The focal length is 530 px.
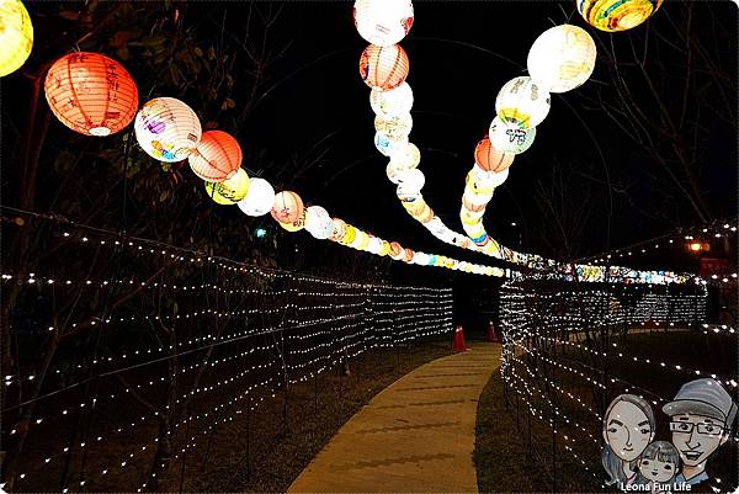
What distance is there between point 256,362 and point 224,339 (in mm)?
7305

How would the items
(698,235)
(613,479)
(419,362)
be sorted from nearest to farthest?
1. (698,235)
2. (613,479)
3. (419,362)

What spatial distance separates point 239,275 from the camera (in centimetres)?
648

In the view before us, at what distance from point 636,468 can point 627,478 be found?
17 centimetres

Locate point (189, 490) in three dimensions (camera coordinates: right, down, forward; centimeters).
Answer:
(-172, 233, 502)

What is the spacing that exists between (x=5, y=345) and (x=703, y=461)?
4255 mm

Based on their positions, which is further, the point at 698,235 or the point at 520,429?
the point at 520,429

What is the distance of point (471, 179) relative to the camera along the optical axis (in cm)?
652

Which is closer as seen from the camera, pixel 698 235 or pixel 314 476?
pixel 698 235

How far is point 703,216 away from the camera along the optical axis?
381 centimetres

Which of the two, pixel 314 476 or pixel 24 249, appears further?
pixel 314 476

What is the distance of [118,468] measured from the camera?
5562mm

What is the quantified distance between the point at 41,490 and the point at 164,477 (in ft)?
3.51

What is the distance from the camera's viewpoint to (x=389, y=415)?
26.7 ft

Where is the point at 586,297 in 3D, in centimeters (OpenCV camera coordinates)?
(251, 58, 607)

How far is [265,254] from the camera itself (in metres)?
9.52

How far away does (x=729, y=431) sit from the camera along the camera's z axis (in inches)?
121

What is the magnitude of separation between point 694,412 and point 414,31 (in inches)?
274

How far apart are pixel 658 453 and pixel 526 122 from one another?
2.57m

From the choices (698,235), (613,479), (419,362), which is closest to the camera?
(698,235)

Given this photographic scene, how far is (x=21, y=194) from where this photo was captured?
119 inches

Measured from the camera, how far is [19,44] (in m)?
2.50

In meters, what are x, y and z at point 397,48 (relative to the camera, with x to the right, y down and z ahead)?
(0.23, -1.67, 4.45)
